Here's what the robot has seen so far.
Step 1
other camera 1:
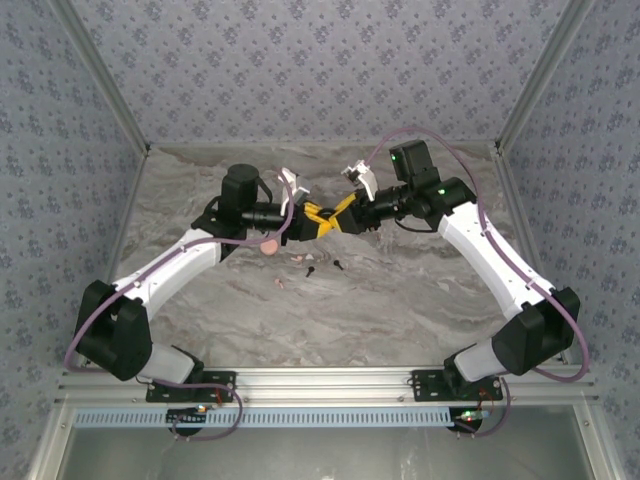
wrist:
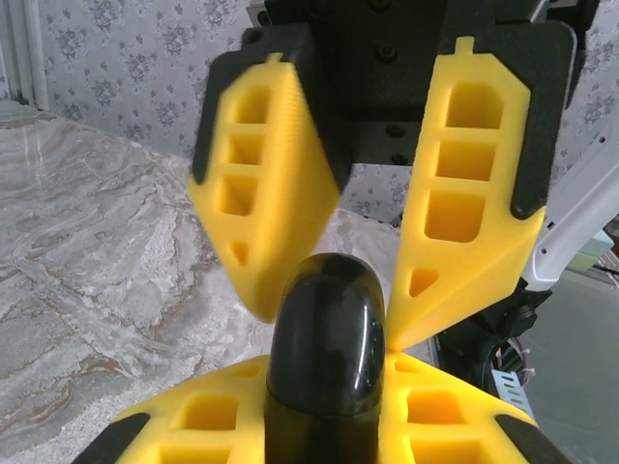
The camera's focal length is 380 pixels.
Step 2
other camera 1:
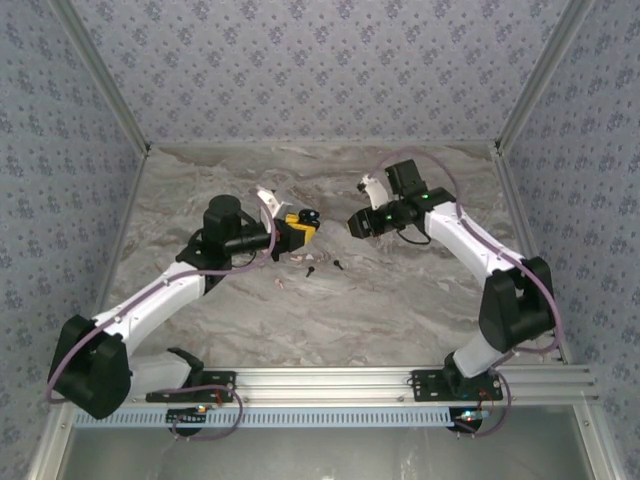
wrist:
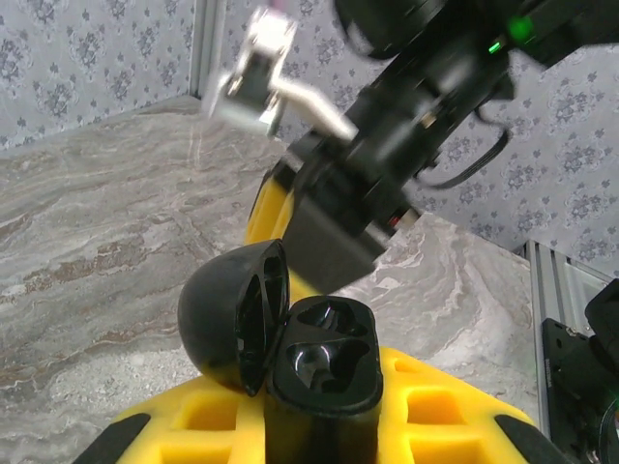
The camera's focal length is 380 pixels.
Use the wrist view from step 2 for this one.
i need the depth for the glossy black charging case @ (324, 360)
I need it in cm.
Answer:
7.2
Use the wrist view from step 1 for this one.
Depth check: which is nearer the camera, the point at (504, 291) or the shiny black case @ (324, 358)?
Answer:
shiny black case @ (324, 358)
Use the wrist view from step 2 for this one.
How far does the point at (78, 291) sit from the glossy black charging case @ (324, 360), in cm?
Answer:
37.3
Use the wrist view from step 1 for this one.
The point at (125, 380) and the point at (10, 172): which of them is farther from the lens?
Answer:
point at (10, 172)
